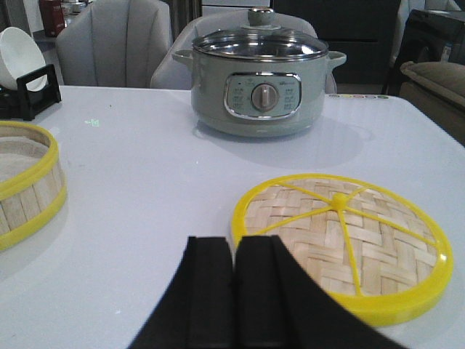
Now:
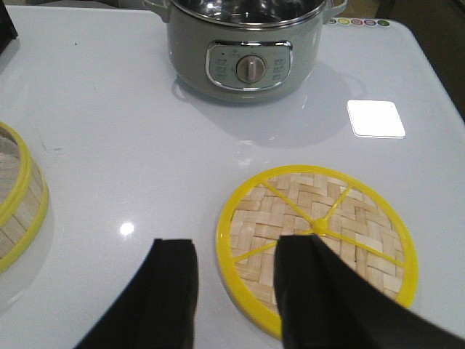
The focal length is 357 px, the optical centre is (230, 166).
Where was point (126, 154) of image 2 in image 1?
[146, 170]
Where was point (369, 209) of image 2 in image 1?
[390, 201]
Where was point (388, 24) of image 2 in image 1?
[387, 98]
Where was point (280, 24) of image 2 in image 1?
[288, 57]
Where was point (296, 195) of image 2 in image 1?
[313, 188]
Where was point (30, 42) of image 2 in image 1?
[71, 104]
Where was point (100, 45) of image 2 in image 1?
[131, 107]
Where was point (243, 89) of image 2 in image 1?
[258, 117]
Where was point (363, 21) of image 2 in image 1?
[364, 96]
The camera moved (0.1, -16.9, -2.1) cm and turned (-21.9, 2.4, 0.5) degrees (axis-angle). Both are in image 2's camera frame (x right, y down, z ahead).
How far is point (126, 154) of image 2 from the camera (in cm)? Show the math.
Match in image 1: (146, 170)
Lens distortion: small
Without the rotation = (146, 170) rotated by (21.9, -2.4, -0.5) degrees = (123, 27)
Disparity in y = 27 − 154 = -127 px
Pixels from centre = 27 − 166 = -139 px
Depth = (focal length × move down − pixels from centre × move ahead) / disparity = (357 × (-16.9) − (-139) × (-2.1)) / (-127) = (-6033.3 − 291.9) / (-127) = -6325.2 / (-127) = 49.8 cm
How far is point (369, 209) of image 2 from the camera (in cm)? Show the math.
Match in image 1: (390, 201)
Lens distortion: small
Without the rotation = (390, 201) rotated by (21.9, -2.4, -0.5) degrees = (377, 61)
Disparity in y = 61 − 209 = -148 px
Pixels from centre = 61 − 166 = -105 px
Depth = (focal length × move down − pixels from centre × move ahead) / disparity = (357 × (-16.9) − (-105) × (-2.1)) / (-148) = (-6033.3 − 220.5) / (-148) = -6253.8 / (-148) = 42.3 cm
